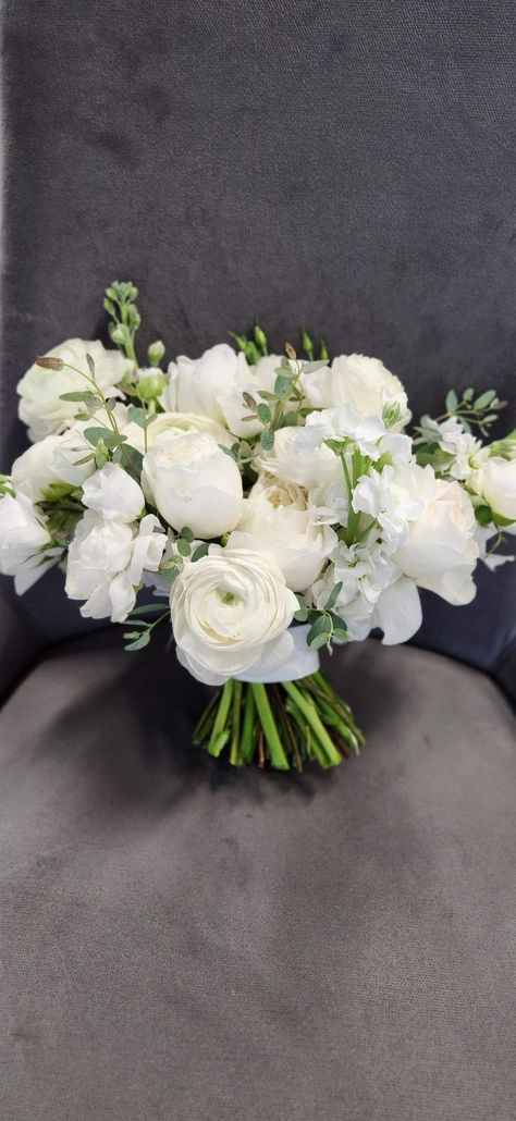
The span of the green stem at (269, 726) from edge to edge is 0.007 m.
